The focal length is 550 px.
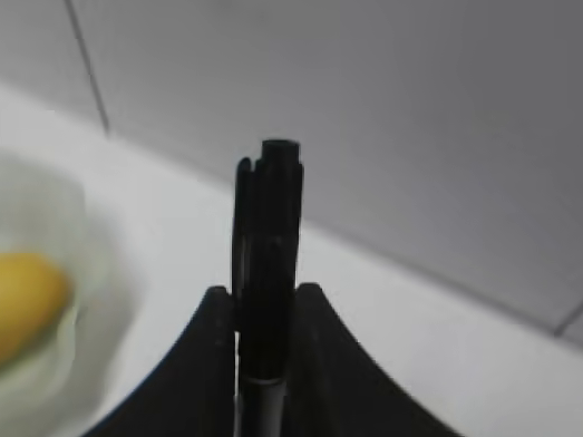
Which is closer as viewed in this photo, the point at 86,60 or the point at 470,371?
the point at 470,371

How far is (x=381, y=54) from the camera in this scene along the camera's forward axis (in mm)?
303

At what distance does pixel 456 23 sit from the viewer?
0.27 metres

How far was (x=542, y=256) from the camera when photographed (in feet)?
1.21

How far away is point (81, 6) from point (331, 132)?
201mm

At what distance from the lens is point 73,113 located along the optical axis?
43.8 centimetres

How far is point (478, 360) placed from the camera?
1.173 feet

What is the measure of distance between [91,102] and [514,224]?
33.2cm

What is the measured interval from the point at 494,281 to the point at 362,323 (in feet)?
0.32

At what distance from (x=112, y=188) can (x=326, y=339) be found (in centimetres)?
34.1

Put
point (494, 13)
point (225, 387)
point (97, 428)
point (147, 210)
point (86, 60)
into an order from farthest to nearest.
point (86, 60) → point (147, 210) → point (494, 13) → point (225, 387) → point (97, 428)

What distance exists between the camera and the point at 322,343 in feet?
0.30

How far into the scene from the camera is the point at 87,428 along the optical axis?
0.33 metres

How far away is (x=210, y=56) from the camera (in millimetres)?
368

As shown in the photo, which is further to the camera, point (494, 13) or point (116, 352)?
point (116, 352)

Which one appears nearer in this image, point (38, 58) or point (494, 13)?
point (494, 13)

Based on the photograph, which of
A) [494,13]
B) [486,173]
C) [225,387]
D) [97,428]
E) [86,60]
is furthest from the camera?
[86,60]

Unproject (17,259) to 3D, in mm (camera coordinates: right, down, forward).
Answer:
(-170, 25, 336)

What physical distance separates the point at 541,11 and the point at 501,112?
0.202 ft

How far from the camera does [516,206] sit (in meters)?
0.34

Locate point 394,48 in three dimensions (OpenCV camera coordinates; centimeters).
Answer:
(5.5, -9.1, 29.6)

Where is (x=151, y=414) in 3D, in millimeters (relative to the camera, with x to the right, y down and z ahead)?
(-19, 26, 72)

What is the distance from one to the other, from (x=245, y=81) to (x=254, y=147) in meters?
0.07
